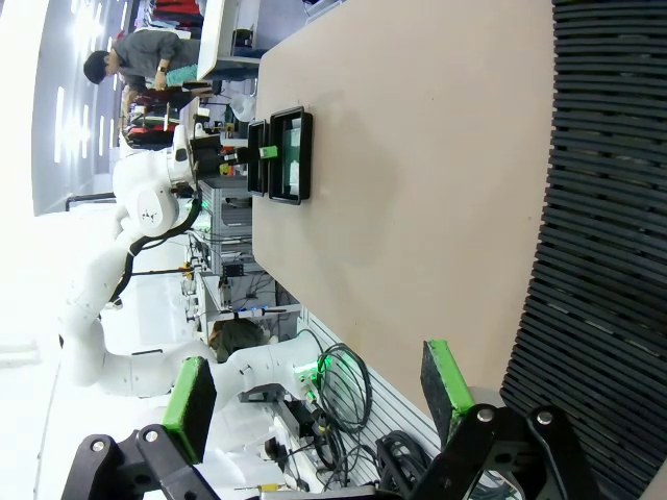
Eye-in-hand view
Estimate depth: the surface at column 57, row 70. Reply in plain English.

Depth: 137.3 inches.

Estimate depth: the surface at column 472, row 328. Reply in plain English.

Depth: 15.1 inches.

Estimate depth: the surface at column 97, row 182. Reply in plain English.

Depth: 250.4 inches.

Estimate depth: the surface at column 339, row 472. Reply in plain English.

Depth: 39.1 inches.

